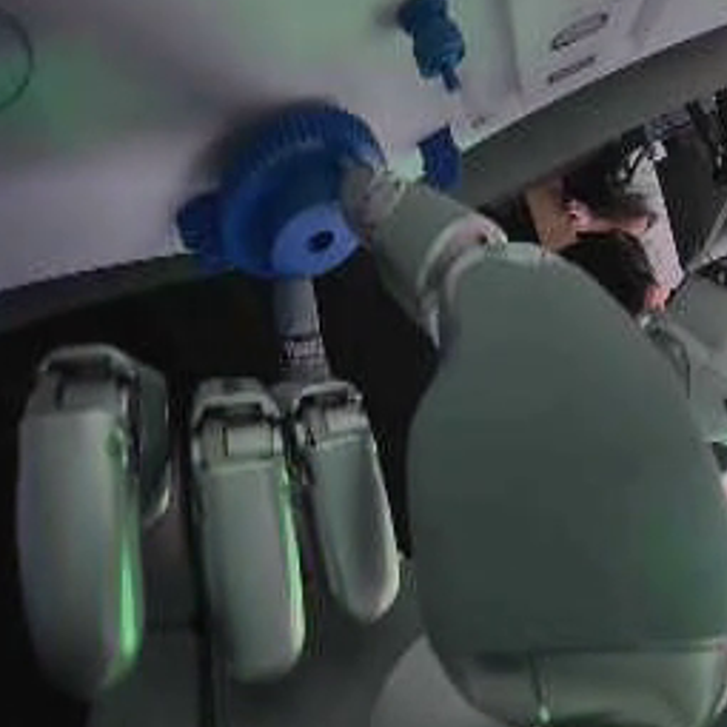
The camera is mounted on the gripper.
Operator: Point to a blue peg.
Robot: (426,18)
